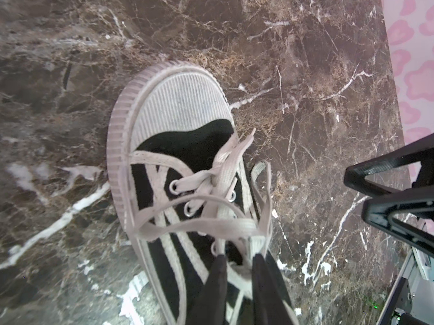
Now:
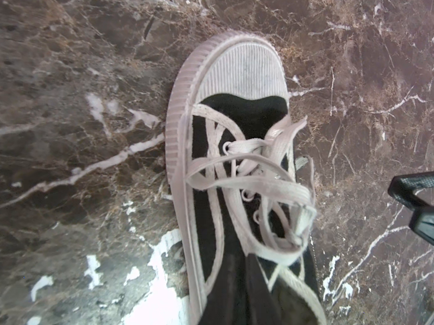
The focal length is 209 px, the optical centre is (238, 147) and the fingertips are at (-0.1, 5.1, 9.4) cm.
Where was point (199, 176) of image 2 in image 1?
[148, 226]
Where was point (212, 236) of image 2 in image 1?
[173, 279]
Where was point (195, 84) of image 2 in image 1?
[127, 132]
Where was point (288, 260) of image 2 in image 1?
[246, 287]
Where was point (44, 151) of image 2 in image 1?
out of view
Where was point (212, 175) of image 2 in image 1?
[162, 220]
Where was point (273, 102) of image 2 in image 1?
[216, 126]
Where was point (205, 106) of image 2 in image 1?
[142, 151]
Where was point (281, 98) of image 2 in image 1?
[224, 120]
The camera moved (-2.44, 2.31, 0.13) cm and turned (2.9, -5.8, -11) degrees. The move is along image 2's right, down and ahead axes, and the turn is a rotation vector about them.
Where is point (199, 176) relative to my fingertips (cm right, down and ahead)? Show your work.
Match in image 1: (148, 226)
Lens distortion: small, but non-square pixels can throw off triangulation
Depth ~ 12.4 cm
Right of the camera = (x - centre x) * depth / focal length = (199 - 238) * 12.4 / 209 = -2.3 cm
Down from the camera = (y - centre y) * depth / focal length = (176 - 147) * 12.4 / 209 = 1.7 cm
Offset = (right, down, depth) - fingertips = (-2.3, 1.7, 12.4) - (-0.1, 5.1, 9.4) = (-2.2, -3.4, 3.0) cm
Between the fingers? no
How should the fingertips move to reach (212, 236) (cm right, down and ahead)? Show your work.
Match in image 1: (173, 279)
Lens distortion: small
With the camera's turn undone = (173, 279) rotated by (-2.9, 5.8, 11) degrees = (169, 277)
Disparity in x = 169 - 212 = -43 px
Pixels from centre = 169 - 238 = -69 px
Depth = (focal length * move right - pixels from centre * move ahead) / disparity = (209 * (-2.44) - (-69) * 0.13) / (-43) = (-509.96 - (-8.97)) / (-43) = -500.99 / (-43) = 11.7 cm
Right of the camera ~ -1.5 cm
Down from the camera ~ 4.7 cm
Offset = (right, down, depth) - fingertips = (-1.5, 4.7, 11.7) - (-0.1, 5.1, 9.4) = (-1.4, -0.4, 2.3) cm
Between the fingers? no
